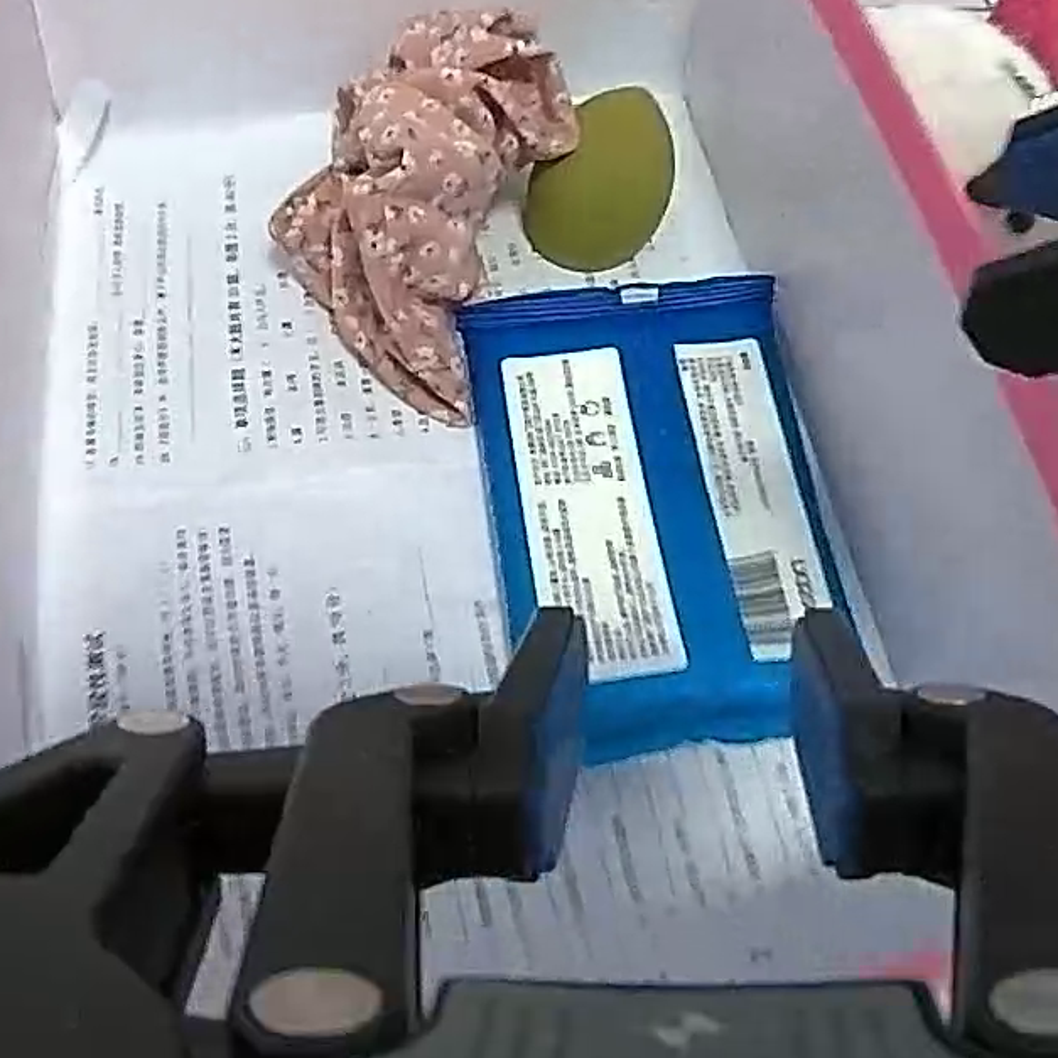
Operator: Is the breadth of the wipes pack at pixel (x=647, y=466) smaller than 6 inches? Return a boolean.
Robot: true
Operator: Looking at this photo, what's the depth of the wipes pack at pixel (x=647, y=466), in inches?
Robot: 11.3
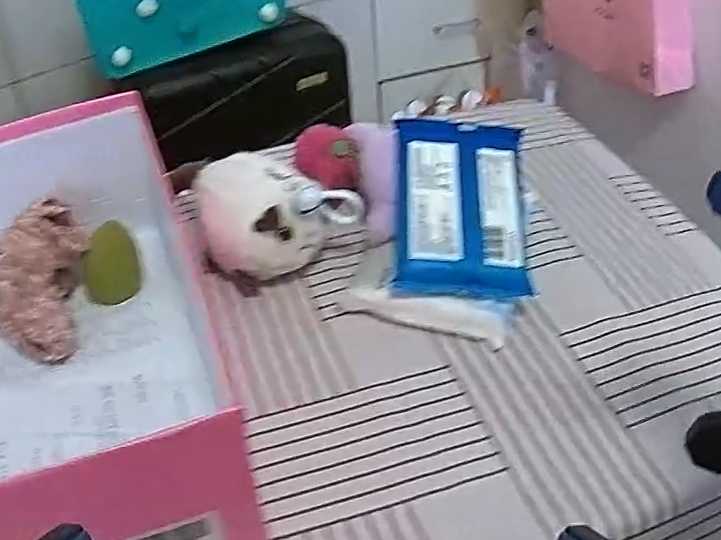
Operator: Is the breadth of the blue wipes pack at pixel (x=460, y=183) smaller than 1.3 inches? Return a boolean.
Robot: false
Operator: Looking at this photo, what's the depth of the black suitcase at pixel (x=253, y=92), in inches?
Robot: 39.6
